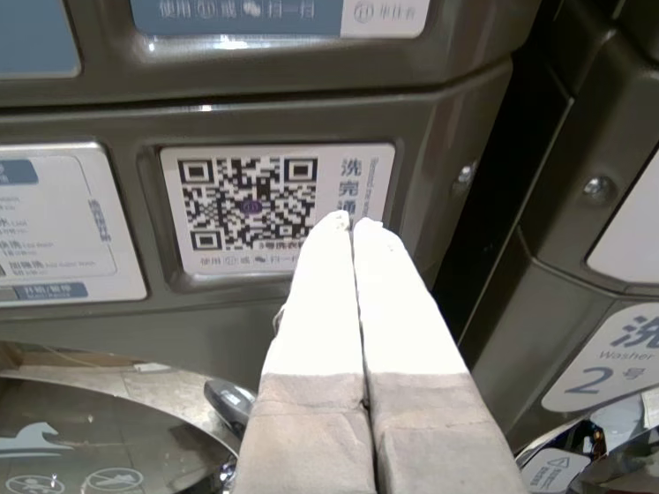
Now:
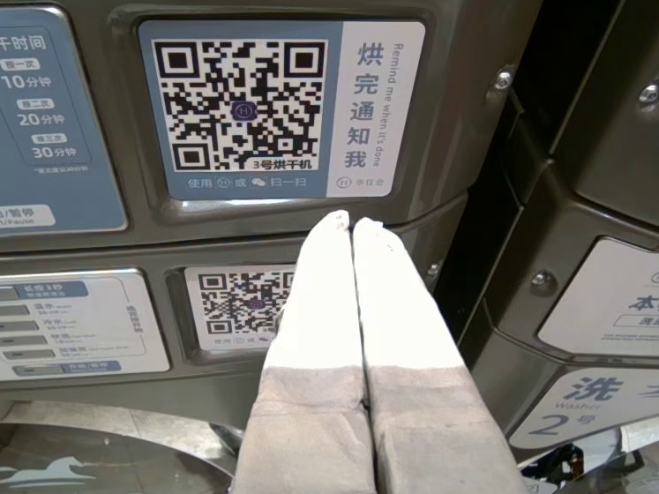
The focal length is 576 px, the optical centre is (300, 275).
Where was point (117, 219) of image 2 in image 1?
[67, 58]
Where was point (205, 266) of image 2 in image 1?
[186, 146]
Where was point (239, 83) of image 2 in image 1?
out of view
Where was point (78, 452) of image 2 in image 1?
[52, 414]
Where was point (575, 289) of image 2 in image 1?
[640, 194]
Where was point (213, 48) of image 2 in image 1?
out of view
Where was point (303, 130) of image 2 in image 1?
out of view
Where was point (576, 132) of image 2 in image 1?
out of view
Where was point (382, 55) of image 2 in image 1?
out of view
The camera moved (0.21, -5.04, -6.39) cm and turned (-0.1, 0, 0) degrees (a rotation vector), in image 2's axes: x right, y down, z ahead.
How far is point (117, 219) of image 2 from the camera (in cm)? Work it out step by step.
Match in image 1: (67, 58)
Lens distortion: small
With the camera's turn undone = (67, 58) rotated by (0.1, 0, 0) degrees = (67, 57)
Shift in y = 57 - 219 = -162 px
Pixels from centre = 57 - 275 = -218 px
Depth = (focal length * move down - pixels from centre * move ahead) / shift = (576 * (-5.04) - (-218) * (-6.39)) / (-162) = (-2903.04 - 1393.02) / (-162) = -4296.06 / (-162) = 26.5 cm
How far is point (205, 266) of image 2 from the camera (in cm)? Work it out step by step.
Match in image 1: (186, 146)
Lens distortion: small
With the camera's turn undone = (186, 146) rotated by (0.1, 0, 0) degrees = (186, 145)
Shift in y = 145 - 266 = -121 px
Pixels from centre = 145 - 275 = -130 px
Depth = (focal length * move down - pixels from centre * move ahead) / shift = (576 * (-5.04) - (-130) * (-6.39)) / (-121) = (-2903.04 - 830.7) / (-121) = -3733.74 / (-121) = 30.9 cm
